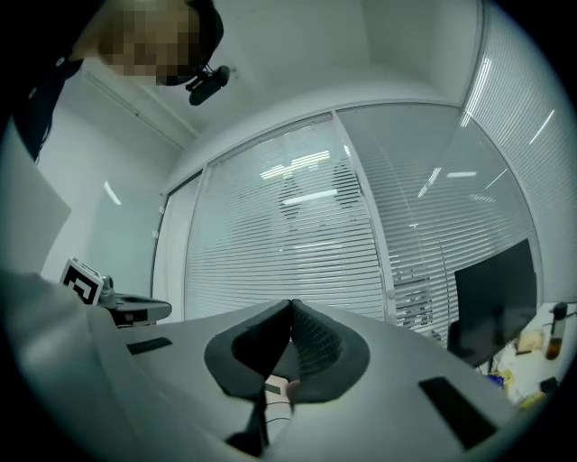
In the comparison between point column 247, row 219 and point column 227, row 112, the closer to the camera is point column 247, row 219.
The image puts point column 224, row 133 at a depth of 138.4 cm.
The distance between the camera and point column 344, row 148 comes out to 72.7 cm.
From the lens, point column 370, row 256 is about 51.5 cm away.
